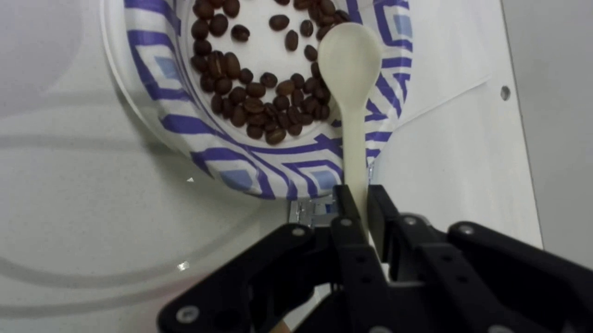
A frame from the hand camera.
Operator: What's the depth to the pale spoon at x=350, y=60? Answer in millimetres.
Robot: 192 millimetres
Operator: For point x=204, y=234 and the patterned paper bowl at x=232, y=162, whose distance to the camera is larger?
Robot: point x=204, y=234
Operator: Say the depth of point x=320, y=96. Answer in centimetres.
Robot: 20.2 centimetres
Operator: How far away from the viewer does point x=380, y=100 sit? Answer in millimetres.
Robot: 196 millimetres
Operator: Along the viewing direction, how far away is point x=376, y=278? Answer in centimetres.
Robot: 8.9 centimetres
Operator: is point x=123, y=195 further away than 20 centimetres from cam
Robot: no
